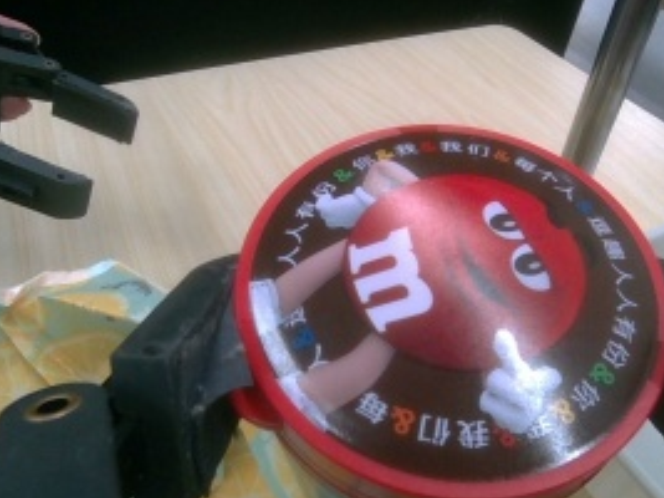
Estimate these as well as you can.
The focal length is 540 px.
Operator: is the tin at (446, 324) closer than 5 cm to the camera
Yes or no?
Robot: no
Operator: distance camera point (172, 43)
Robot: roughly 78.6 cm
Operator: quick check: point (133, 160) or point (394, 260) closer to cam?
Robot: point (394, 260)
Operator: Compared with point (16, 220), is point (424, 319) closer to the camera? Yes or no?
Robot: yes
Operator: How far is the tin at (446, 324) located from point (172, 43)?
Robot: roughly 80.8 cm
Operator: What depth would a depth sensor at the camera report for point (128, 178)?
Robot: roughly 39.6 cm
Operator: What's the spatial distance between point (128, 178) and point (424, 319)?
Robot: roughly 36.2 cm
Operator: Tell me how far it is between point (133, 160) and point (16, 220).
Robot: roughly 8.6 cm
